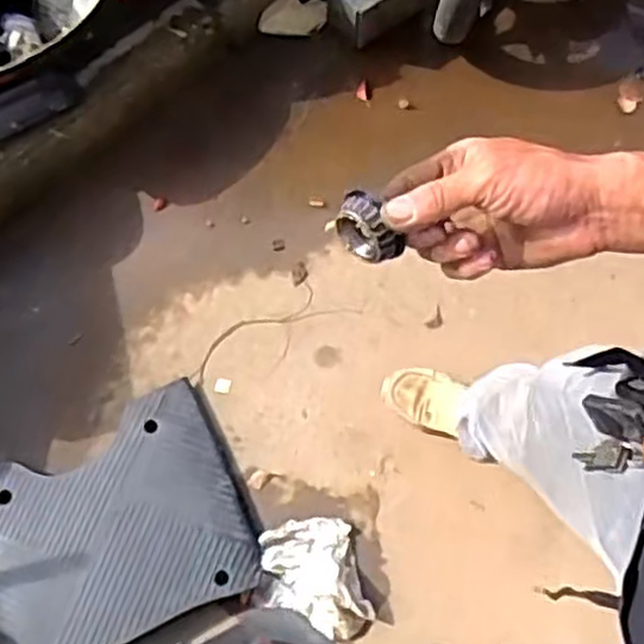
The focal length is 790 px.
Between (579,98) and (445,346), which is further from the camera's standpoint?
(579,98)

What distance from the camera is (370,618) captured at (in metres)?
1.37

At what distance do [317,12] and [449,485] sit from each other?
112.3 centimetres

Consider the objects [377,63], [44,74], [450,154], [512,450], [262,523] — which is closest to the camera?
[450,154]

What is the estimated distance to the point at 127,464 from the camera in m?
1.45

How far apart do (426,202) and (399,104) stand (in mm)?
1362

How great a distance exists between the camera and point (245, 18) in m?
1.75

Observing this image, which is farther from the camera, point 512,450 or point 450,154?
point 512,450

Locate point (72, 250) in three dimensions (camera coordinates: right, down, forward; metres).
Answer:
(-0.526, -0.154, 1.701)

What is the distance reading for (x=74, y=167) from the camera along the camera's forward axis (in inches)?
67.40

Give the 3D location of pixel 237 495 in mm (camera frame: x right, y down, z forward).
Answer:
(-147, 302, 1457)

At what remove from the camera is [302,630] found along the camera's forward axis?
1.20m

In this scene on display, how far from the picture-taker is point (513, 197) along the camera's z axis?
0.44 metres

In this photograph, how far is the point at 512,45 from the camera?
1.74 meters

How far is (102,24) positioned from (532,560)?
136.5 cm

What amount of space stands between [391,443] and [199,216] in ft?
2.07

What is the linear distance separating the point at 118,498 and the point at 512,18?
134.0 centimetres

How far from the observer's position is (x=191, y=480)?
1.45m

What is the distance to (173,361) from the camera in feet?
5.30

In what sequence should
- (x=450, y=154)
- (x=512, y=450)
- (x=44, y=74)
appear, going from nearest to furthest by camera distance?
(x=450, y=154), (x=512, y=450), (x=44, y=74)

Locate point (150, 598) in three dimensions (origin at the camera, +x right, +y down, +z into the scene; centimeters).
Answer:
(-28.4, 45.7, 141.2)

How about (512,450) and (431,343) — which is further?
(431,343)

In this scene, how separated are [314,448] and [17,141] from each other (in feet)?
2.93
